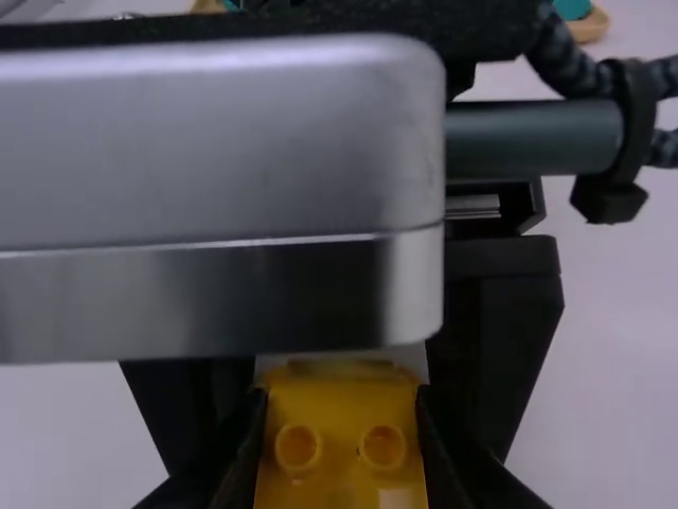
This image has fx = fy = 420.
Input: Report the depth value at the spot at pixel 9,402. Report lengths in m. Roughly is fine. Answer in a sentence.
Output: The spot at pixel 9,402 lies at roughly 0.15 m from the camera.
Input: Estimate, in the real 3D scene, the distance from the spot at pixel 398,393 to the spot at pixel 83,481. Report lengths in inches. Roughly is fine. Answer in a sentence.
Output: Between the spot at pixel 398,393 and the spot at pixel 83,481, the distance is 4 in.
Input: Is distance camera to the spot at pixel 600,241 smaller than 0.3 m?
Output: Yes.
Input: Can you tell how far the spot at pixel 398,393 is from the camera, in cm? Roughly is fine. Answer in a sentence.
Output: Looking through the camera, the spot at pixel 398,393 is about 9 cm away.
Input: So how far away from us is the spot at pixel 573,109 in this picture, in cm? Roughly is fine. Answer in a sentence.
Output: The range from the camera to the spot at pixel 573,109 is 7 cm.
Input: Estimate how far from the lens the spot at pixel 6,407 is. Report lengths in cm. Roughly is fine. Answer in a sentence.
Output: The estimated depth of the spot at pixel 6,407 from the camera is 15 cm.
